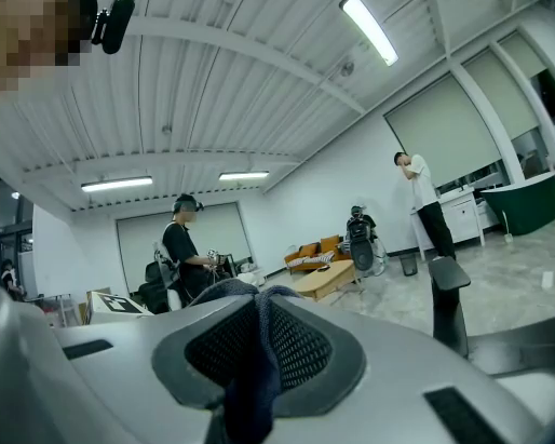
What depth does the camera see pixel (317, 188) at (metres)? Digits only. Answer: 3.91
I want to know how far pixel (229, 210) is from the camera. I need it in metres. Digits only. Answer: 4.77
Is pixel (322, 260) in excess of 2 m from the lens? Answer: Yes
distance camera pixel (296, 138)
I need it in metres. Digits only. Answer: 3.23
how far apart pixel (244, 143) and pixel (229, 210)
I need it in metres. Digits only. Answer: 2.41
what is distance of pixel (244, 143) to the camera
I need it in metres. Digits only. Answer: 2.80
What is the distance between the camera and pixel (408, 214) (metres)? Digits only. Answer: 2.55
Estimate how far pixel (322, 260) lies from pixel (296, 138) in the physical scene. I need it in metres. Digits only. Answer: 2.63
